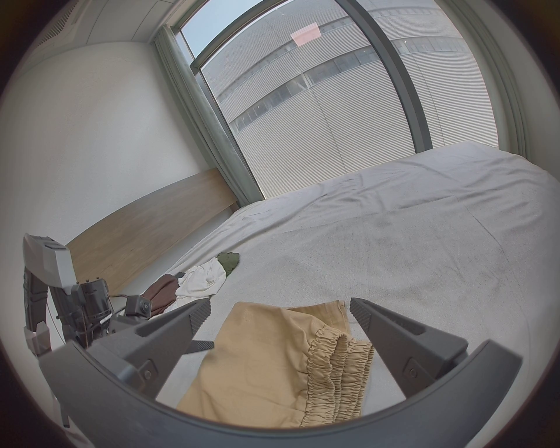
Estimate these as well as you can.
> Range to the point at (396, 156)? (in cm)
85.3 centimetres
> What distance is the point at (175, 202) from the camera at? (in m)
0.964 metres
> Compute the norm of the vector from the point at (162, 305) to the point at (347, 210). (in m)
0.691 metres
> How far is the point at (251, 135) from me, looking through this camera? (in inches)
48.2 inches
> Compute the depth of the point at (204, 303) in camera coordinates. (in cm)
8.2 centimetres
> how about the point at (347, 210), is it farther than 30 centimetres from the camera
Yes
